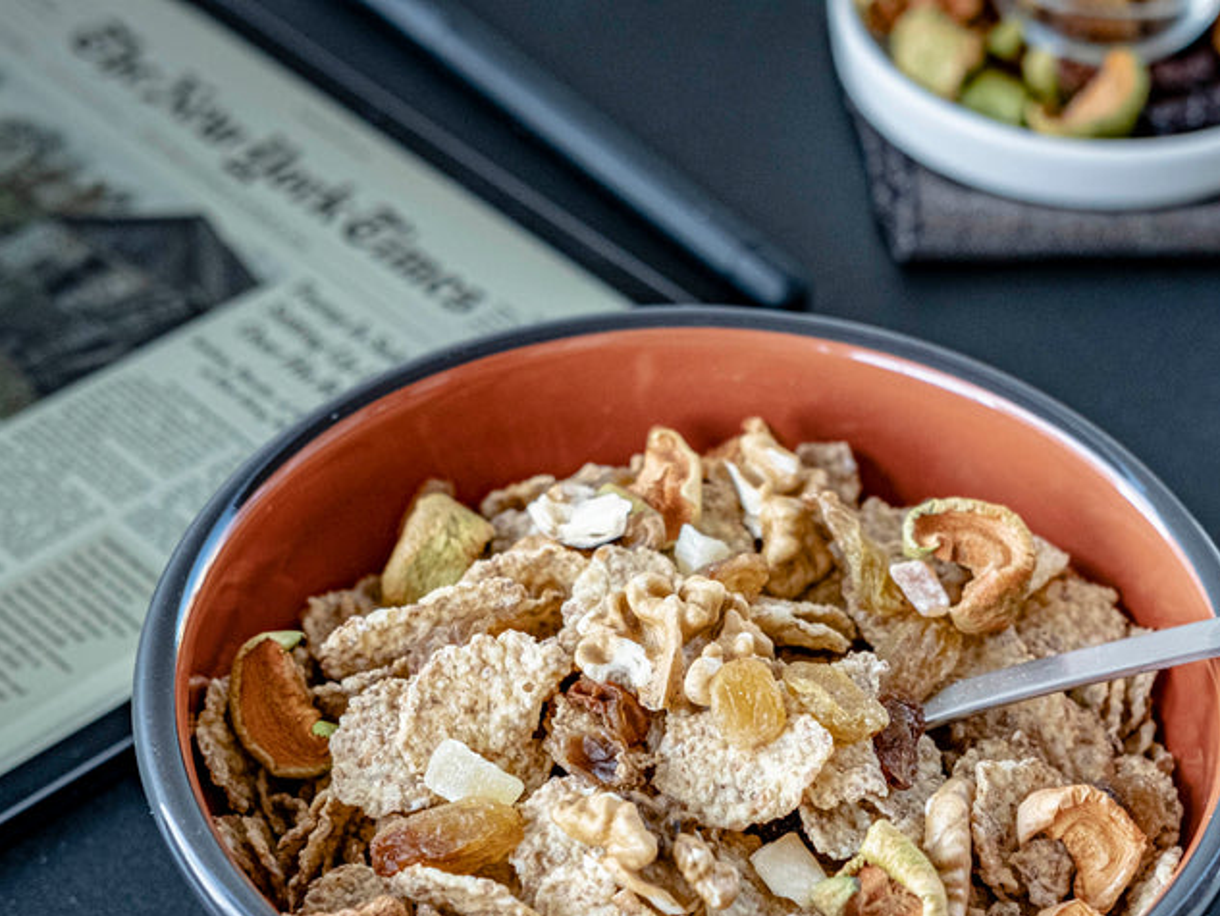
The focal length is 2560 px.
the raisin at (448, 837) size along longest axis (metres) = 0.021
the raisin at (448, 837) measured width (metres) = 0.009
